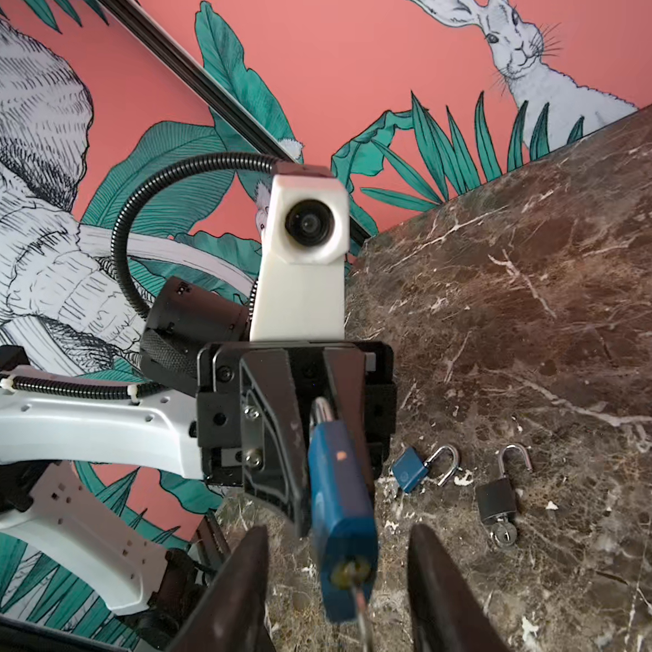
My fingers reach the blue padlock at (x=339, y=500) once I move 0.003 m right, 0.002 m up and 0.011 m forward.
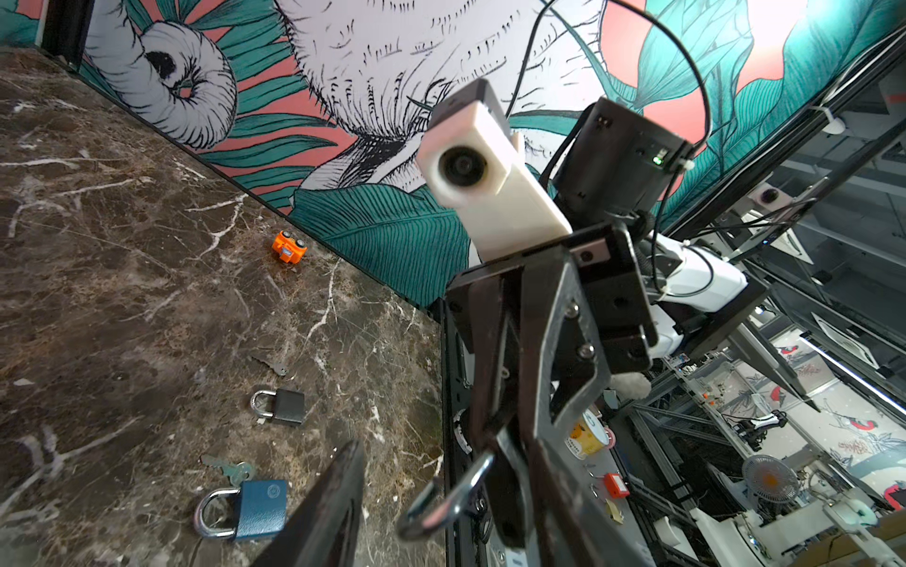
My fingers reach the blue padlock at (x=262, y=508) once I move 0.141 m left, 0.180 m down and 0.087 m forward.
